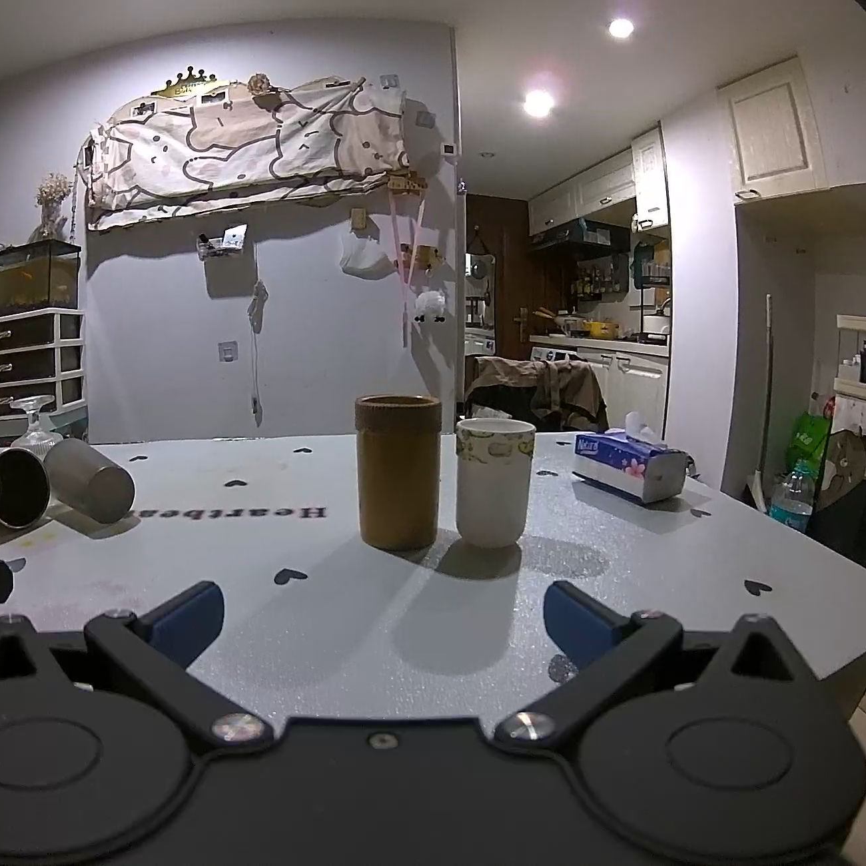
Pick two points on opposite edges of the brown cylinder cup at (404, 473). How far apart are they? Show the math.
Physical span ≈ 6.5 cm
Endpoints: (357, 473), (439, 473)
Span in the image = 439 − 357 = 82 px
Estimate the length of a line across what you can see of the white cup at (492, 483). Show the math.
Physical span ≈ 5.8 cm
Endpoints: (456, 482), (529, 485)
Span in the image = √((529 − 456)² + (485 − 482)²) = 73 px
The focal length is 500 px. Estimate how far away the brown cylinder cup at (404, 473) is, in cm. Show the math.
Depth = focal length × physical span / span in the image = 500 × 6.5 / 82 = 39.6 cm
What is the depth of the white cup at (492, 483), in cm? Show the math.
Depth = focal length × physical span / span in the image = 500 × 5.8 / 73 = 39.7 cm
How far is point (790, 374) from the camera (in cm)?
142.6
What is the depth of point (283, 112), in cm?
112.1
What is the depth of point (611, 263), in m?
2.87
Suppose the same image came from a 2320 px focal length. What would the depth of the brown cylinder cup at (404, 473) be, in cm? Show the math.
Depth = focal length × physical span / span in the image = 2320 × 6.5 / 82 = 183.9 cm
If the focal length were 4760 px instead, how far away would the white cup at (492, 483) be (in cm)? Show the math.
Depth = focal length × physical span / span in the image = 4760 × 5.8 / 73 = 378.2 cm
